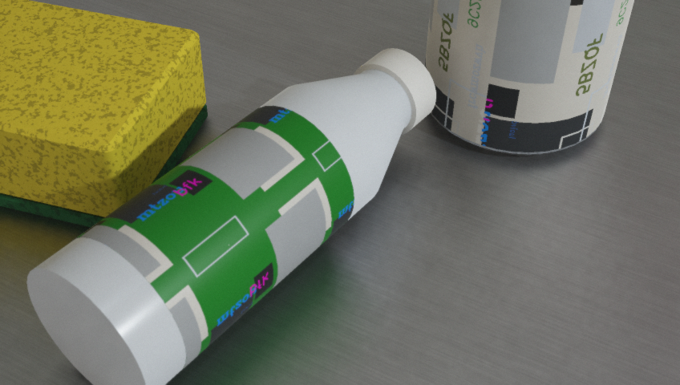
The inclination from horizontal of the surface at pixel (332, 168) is 53 degrees.
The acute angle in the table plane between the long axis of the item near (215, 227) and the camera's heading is 37 degrees.
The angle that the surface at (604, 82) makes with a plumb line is 1 degree.
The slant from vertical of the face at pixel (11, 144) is 0 degrees.
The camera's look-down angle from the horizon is 43 degrees.
